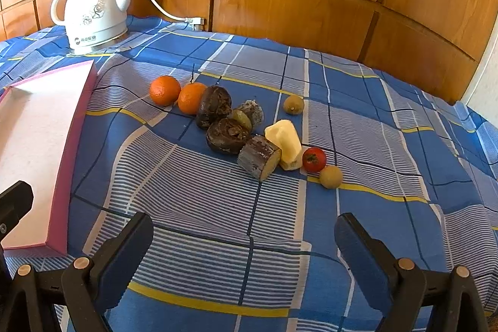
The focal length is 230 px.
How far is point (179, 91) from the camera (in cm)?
27.6
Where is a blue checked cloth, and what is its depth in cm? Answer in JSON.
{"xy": [243, 282], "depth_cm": 13.6}
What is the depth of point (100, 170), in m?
0.195
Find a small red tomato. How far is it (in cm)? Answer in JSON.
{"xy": [314, 157], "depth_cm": 22.2}
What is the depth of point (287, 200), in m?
0.207
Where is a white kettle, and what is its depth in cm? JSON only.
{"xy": [95, 7], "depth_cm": 33.7}
